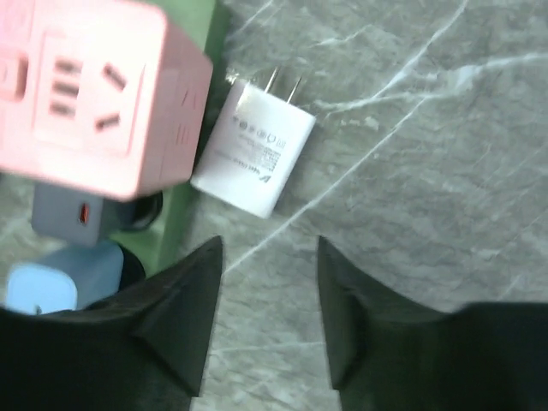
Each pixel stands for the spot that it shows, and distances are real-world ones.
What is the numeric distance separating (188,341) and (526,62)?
0.21 m

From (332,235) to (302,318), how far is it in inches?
2.24

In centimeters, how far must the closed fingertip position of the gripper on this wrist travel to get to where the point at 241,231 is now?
5.6

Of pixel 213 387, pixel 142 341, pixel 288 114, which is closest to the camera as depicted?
pixel 142 341

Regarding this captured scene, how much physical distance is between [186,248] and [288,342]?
0.09 meters

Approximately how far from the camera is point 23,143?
0.10 m

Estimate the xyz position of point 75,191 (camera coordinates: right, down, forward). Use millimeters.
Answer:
(-82, -5, 133)

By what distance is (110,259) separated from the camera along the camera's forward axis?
0.16 metres

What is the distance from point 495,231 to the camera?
7.84 inches

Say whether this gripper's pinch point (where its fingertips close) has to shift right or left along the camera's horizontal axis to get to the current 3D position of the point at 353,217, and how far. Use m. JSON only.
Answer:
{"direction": "right", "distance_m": 0.048}

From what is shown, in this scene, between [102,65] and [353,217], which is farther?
[353,217]

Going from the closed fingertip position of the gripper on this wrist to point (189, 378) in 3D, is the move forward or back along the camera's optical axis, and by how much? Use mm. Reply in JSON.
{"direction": "back", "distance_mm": 52}

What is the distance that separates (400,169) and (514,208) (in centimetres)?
7.2

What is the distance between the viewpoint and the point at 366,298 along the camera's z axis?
81mm

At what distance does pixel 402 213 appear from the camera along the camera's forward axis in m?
0.20

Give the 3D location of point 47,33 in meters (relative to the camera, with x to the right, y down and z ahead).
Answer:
(-0.069, -0.050, 0.098)

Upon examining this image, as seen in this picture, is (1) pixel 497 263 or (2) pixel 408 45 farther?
(1) pixel 497 263

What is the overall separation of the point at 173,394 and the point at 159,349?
18mm

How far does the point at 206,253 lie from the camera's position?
12.0cm

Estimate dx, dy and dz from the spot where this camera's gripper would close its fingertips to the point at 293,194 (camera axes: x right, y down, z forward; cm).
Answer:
(1.3, -2.4, 4.8)

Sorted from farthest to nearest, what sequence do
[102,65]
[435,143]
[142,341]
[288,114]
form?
[435,143] → [288,114] → [102,65] → [142,341]

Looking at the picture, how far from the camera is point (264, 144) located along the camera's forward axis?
16.8cm

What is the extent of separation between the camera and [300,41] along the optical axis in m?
0.18

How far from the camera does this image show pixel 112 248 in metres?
0.17

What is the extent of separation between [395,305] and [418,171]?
136 mm

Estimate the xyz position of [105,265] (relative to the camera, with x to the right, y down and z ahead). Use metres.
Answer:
(-0.081, 0.028, 0.154)

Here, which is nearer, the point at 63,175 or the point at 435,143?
the point at 63,175
